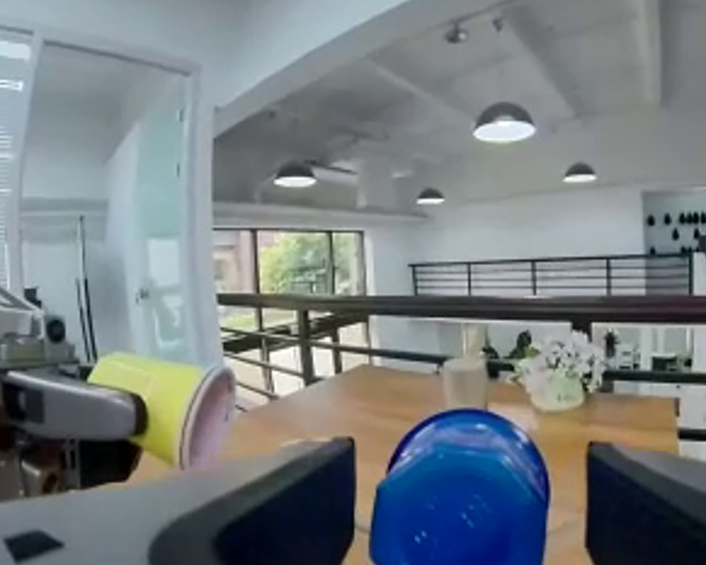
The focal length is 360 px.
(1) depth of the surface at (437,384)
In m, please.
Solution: The depth is 1.086 m.
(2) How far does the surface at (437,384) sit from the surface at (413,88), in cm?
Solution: Approximately 451.5 cm.
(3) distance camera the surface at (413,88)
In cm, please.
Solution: Estimated at 451.7 cm.
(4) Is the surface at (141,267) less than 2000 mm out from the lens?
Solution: No.
